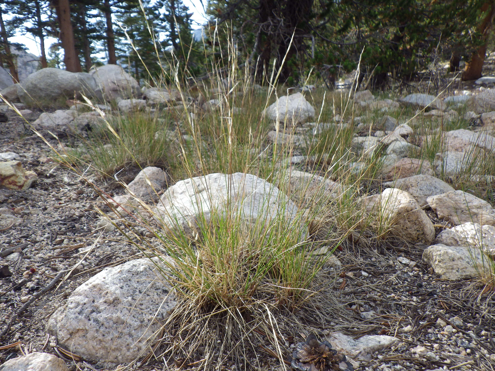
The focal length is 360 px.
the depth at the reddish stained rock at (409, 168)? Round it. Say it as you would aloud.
one hundred thirty-five centimetres
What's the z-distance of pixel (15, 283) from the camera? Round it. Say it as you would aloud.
eighty-three centimetres
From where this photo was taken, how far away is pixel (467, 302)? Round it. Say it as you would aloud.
eighty centimetres
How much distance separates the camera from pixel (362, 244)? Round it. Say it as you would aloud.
ninety-nine centimetres
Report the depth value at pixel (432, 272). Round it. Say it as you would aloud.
ninety centimetres
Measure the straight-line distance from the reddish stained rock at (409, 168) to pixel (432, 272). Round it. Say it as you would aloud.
fifty-five centimetres
